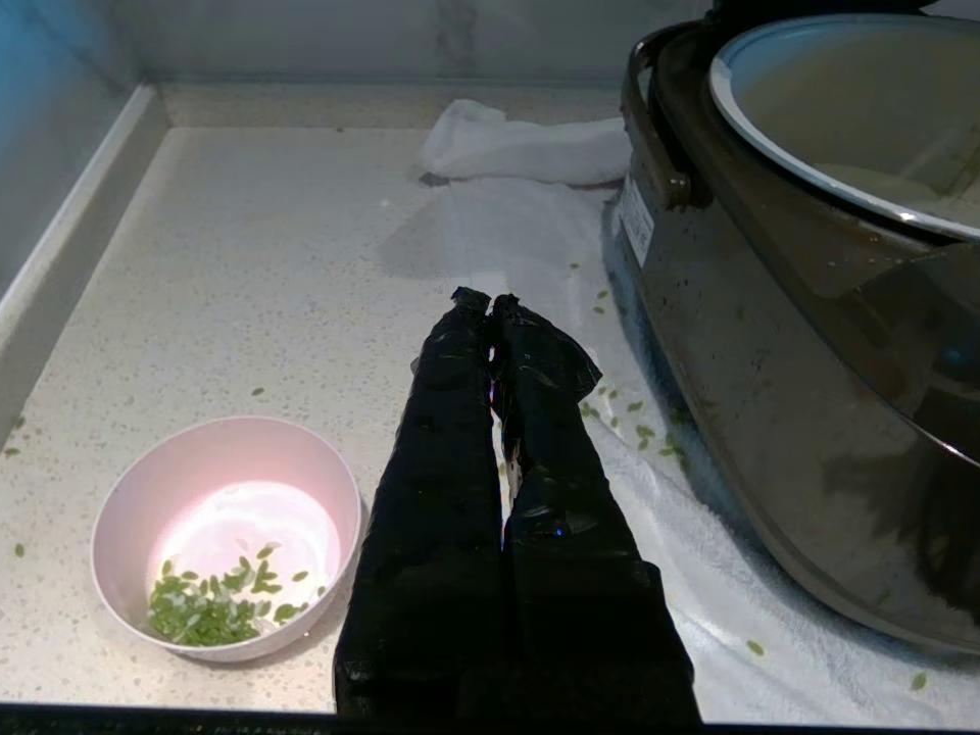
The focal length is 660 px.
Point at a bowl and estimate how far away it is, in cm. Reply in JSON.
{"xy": [239, 491], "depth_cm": 35.3}
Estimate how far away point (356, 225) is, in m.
0.526
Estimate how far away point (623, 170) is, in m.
0.554
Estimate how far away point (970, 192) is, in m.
0.415
